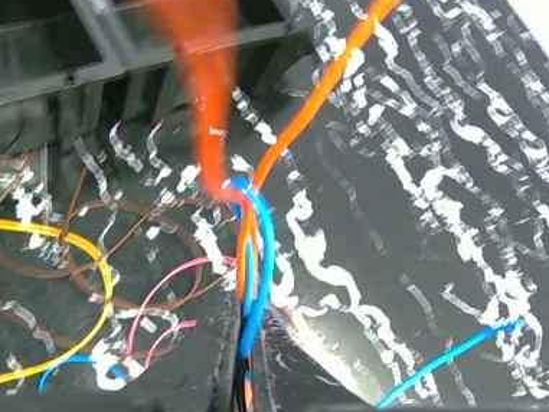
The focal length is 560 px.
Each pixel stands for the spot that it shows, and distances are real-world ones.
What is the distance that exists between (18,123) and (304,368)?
0.297 m

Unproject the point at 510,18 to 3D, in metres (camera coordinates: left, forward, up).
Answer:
(-0.265, 0.649, 0.210)

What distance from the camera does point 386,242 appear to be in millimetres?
454

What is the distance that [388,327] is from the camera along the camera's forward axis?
42.1cm

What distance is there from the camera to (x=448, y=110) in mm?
547

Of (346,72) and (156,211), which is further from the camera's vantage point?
(346,72)

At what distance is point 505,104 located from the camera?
1.905 feet

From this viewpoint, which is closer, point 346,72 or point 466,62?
point 346,72

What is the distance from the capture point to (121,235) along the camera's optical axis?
37.7cm

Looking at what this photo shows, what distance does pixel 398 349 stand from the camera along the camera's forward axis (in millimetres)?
417

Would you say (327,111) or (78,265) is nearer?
(78,265)

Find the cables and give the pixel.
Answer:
[248, 271]

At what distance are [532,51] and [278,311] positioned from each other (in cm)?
44.6

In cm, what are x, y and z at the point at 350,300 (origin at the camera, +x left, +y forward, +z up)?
(-5.7, 42.0, -7.1)

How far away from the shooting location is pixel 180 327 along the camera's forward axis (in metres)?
0.365

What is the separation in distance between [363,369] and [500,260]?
0.575 ft

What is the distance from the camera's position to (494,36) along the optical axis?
0.623m

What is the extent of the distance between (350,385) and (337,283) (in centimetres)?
33.9
